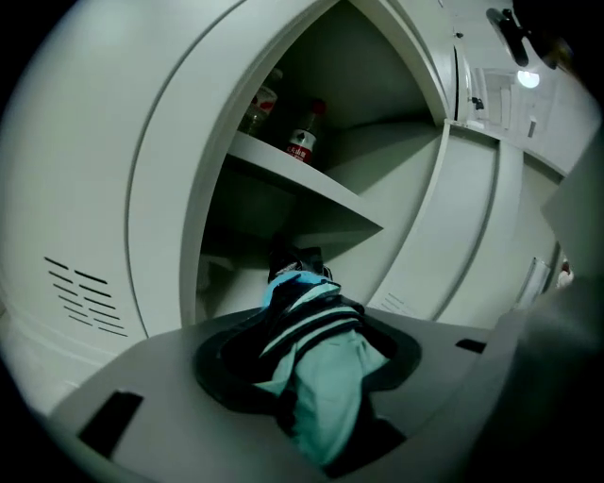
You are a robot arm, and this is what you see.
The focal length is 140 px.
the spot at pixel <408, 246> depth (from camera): 19 centimetres
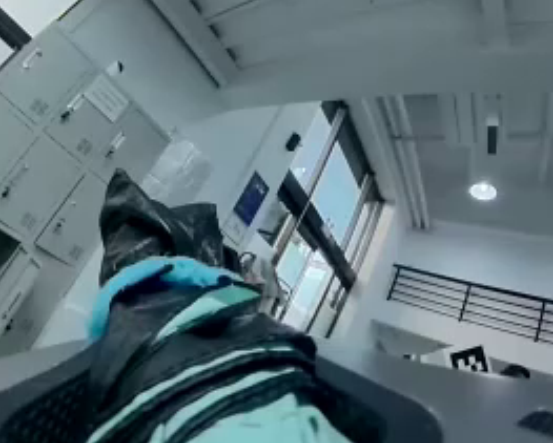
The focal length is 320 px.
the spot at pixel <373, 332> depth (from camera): 703 centimetres
